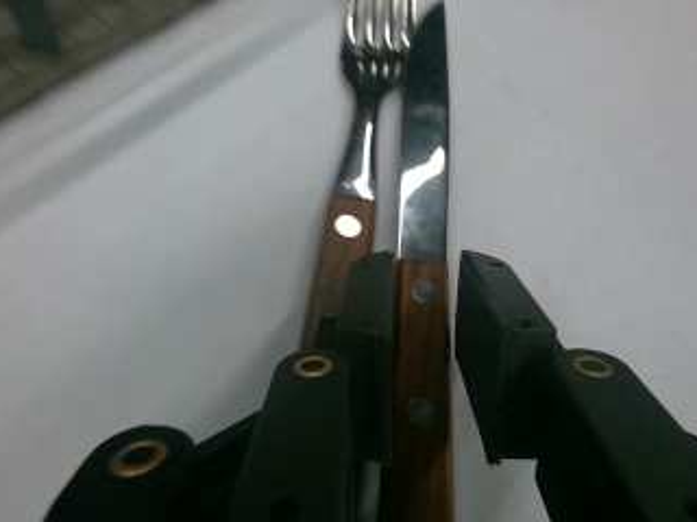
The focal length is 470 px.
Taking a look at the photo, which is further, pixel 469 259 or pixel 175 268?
pixel 175 268

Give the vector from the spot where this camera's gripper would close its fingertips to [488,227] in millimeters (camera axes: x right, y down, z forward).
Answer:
(22, -17, 20)

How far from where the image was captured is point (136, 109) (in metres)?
0.152

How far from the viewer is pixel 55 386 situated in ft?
0.380

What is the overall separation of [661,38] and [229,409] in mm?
192

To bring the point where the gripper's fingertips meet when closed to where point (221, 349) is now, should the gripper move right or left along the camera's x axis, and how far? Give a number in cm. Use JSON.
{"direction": "left", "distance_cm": 4.9}

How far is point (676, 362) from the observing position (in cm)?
11.5

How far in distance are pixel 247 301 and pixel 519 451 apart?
0.076 m

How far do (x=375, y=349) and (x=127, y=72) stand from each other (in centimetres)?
13.6

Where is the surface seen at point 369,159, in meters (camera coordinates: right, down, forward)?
(0.006, -0.030, 0.141)

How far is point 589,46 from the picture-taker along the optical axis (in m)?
0.163

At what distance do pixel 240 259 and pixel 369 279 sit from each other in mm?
51

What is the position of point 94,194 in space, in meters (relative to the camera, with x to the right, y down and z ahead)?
(-0.071, -0.019, 0.139)

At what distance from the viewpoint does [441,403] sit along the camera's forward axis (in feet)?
0.284

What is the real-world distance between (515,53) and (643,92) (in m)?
0.046

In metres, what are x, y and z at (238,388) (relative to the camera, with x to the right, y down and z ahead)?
(-0.026, 0.030, 0.115)

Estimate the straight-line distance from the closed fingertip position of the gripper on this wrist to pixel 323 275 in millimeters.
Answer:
25

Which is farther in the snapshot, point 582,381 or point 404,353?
point 404,353

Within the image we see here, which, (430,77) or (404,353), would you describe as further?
(430,77)

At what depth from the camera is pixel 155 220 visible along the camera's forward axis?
0.135 metres

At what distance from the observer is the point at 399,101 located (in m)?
0.152

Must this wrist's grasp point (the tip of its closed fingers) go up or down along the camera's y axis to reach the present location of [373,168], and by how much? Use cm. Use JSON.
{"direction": "up", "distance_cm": 3.4}

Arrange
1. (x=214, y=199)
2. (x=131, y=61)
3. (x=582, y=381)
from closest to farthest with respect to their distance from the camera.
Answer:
(x=582, y=381)
(x=214, y=199)
(x=131, y=61)

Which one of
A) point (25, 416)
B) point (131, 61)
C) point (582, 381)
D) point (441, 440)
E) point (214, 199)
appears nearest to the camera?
point (582, 381)

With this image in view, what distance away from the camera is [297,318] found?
122 millimetres

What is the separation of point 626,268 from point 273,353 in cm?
9.8

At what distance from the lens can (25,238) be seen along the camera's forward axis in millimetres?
133
